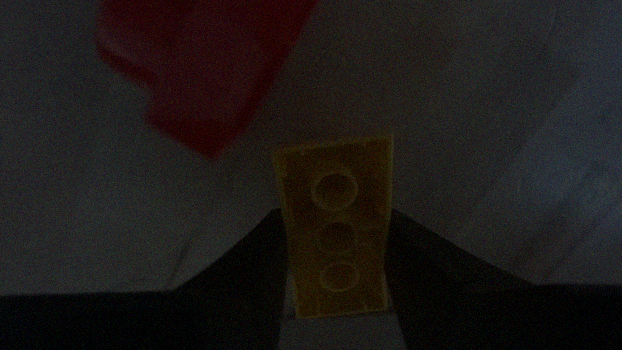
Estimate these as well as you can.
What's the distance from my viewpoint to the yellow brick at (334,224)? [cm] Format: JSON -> {"estimate_cm": 9.9}
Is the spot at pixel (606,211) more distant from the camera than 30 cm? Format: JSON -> {"estimate": false}
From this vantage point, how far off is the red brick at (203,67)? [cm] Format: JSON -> {"estimate_cm": 6.5}
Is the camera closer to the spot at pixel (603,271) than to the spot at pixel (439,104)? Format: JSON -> {"estimate": false}
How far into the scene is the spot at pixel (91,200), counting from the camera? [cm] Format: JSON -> {"estimate_cm": 11.0}
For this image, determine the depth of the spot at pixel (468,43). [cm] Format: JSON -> {"estimate_cm": 9.7}
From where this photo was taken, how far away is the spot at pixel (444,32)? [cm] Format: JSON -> {"estimate_cm": 9.6}
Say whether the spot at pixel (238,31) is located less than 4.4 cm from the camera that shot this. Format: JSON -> {"estimate": false}
